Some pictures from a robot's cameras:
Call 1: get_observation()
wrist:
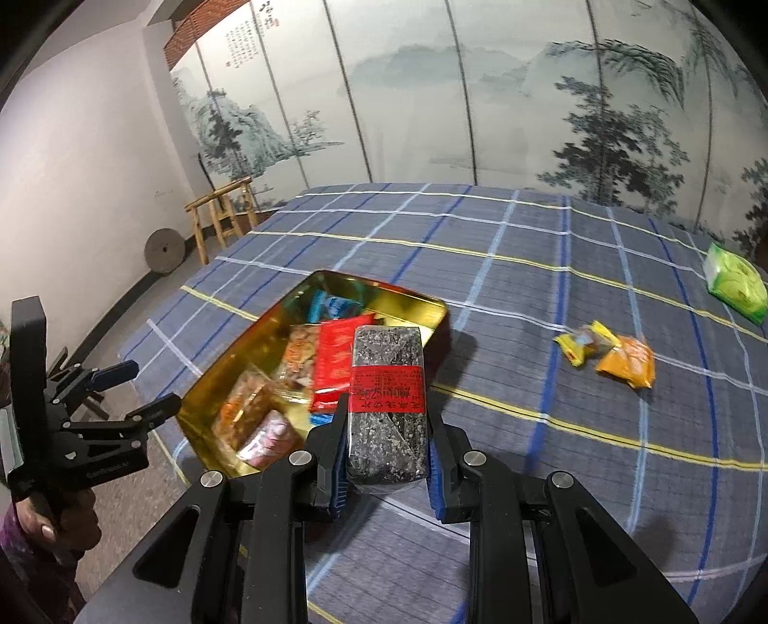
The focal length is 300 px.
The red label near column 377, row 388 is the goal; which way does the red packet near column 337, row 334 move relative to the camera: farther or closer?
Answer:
closer
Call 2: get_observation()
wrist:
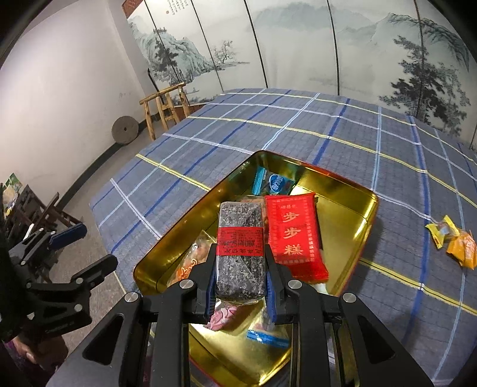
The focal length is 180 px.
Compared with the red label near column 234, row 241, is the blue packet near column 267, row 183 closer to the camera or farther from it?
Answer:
farther
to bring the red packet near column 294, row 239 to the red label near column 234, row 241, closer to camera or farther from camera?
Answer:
closer
